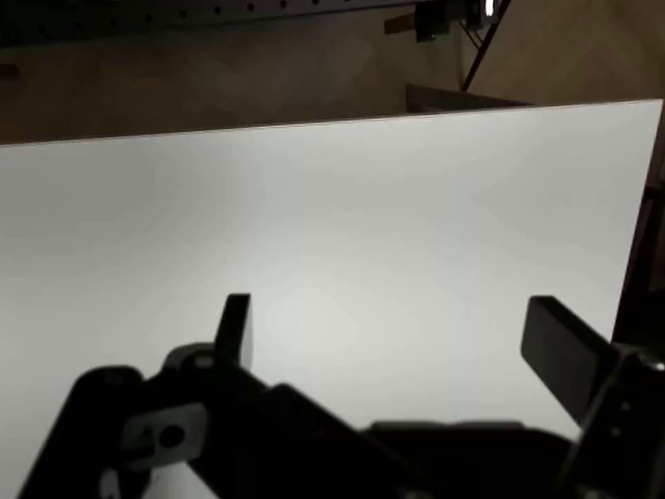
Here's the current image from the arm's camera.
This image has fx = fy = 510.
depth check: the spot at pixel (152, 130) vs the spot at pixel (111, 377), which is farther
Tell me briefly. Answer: It would be the spot at pixel (152, 130).
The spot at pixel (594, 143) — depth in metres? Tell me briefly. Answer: Somewhere near 0.663 m.
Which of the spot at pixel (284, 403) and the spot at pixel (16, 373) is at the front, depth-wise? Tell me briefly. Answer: The spot at pixel (284, 403) sits closer.
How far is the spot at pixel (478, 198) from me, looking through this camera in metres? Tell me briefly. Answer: The spot at pixel (478, 198) sits about 0.649 m away.
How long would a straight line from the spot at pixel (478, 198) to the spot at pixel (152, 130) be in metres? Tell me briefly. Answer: approx 0.995 m
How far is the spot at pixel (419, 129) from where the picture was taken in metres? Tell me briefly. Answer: Estimated at 0.596 m.
